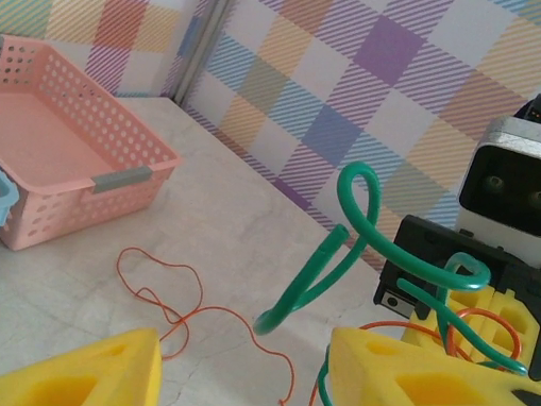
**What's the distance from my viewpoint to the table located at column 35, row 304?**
34.4 centimetres

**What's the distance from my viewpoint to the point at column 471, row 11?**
65.0 centimetres

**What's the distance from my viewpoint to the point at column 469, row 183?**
19.6 centimetres

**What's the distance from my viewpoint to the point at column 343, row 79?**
76.1 centimetres

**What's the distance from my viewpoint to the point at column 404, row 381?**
7.3 centimetres

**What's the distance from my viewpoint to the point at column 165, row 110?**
79.9 centimetres

